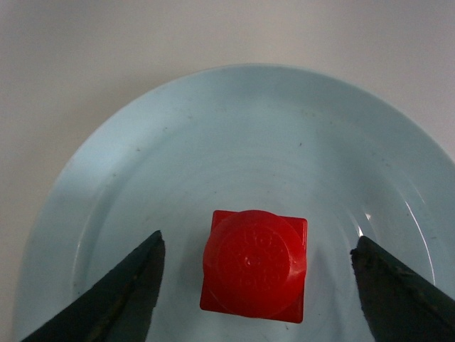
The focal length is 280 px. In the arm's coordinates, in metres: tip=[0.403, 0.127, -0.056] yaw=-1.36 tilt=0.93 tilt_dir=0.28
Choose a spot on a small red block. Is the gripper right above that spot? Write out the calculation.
Small red block: pixel (254, 252)
Where the gripper would land: (256, 239)
Gap right in the image ≈ 0.000 m
Gap up in the image ≈ -0.007 m
Image right, in the arm's axes = (cos(yaw), sin(yaw)) = (cos(-1.36), sin(-1.36)) = (0.209, -0.978)
Image up, in the arm's axes = (-sin(yaw), cos(yaw)) = (0.978, 0.209)
Move = gap right × image right + gap up × image up = 0.000 × (0.209, -0.978) + (-0.007) × (0.978, 0.209) = (-0.007, -0.001) m
Target = tip + move = (0.403, 0.127) + (-0.007, -0.001) = (0.396, 0.126) m
Distance to move = √((-0.007)² + (-0.001)²) = 0.007 m
Lined up (within 0.02 m)? 0.007 < 0.02, so yes
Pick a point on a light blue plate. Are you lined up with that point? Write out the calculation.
Light blue plate: pixel (283, 140)
Where the gripper would land: (256, 239)
Gap right in the image ≈ 0.013 m
Gap up in the image ≈ 0.052 m
Image right, in the arm's axes = (cos(yaw), sin(yaw)) = (cos(-1.36), sin(-1.36)) = (0.209, -0.978)
Image up, in the arm's axes = (-sin(yaw), cos(yaw)) = (0.978, 0.209)
Move = gap right × image right + gap up × image up = 0.013 × (0.209, -0.978) + 0.052 × (0.978, 0.209) = (0.054, -0.002) m
Target = tip + move = (0.403, 0.127) + (0.054, -0.002) = (0.457, 0.125) m
Distance to move = √(0.054² + (-0.002)²) = 0.054 m
Lined up (within 0.02 m)? 0.054 ≥ 0.02, so no
